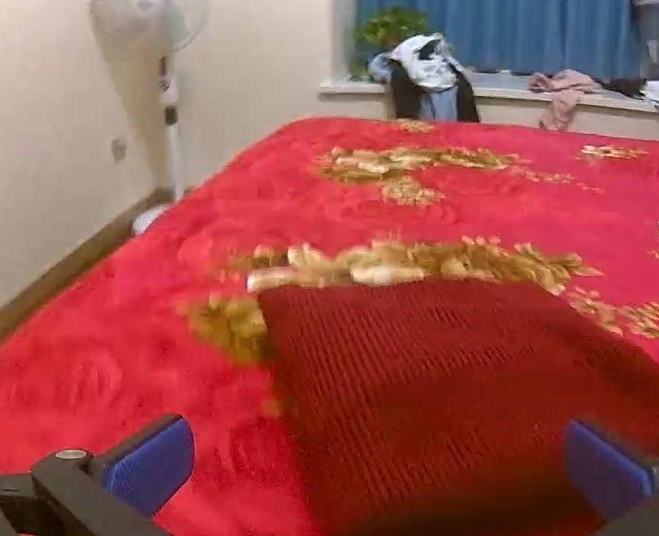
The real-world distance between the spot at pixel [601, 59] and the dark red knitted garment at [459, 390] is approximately 8.5 ft.
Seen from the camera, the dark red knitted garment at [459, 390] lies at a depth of 1.2 ft.
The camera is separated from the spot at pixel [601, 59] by 7.9 ft.
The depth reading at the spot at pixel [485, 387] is 1.2 ft.
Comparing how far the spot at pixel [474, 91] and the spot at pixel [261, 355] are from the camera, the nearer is the spot at pixel [261, 355].
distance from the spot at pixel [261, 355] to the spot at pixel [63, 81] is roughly 5.2 ft
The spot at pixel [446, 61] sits 6.8 ft from the camera.
